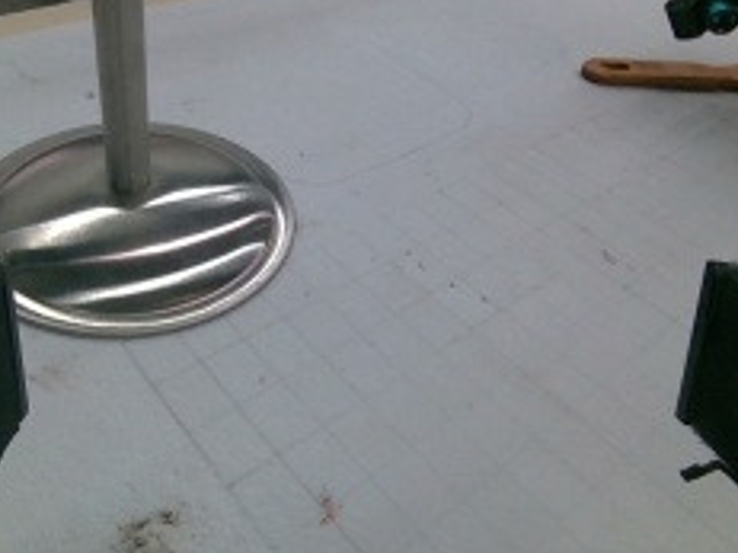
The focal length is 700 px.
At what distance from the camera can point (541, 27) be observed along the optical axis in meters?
0.535

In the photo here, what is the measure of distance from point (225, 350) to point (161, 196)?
8.9cm

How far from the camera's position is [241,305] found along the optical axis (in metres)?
0.278

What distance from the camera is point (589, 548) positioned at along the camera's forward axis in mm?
230

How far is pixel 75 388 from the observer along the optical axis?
235mm

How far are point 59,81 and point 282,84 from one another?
13.2 centimetres

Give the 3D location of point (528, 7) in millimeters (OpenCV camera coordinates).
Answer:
(125, -214, 561)

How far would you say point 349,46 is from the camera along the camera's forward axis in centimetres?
46.5

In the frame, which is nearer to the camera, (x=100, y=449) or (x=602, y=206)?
(x=100, y=449)

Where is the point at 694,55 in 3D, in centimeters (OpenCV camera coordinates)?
(23.9, -16.4, 53.9)

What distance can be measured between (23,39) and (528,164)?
1.037ft

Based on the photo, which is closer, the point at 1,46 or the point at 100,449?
the point at 100,449

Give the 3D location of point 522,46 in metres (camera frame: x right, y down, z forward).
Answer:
(0.107, -0.164, 0.504)

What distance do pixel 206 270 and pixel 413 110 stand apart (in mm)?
188

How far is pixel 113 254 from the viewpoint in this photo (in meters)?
0.277

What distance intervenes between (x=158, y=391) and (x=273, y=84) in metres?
0.233

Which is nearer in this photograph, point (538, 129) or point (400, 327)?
point (400, 327)

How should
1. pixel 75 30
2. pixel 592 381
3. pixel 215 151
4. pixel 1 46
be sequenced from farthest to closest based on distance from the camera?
1. pixel 75 30
2. pixel 1 46
3. pixel 215 151
4. pixel 592 381

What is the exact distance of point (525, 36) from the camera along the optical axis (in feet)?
1.698

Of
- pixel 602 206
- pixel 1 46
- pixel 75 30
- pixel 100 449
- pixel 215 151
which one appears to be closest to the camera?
pixel 100 449

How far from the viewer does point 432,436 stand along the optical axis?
0.249 m

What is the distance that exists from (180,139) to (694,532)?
0.275 metres

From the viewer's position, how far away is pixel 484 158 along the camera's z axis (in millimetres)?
387
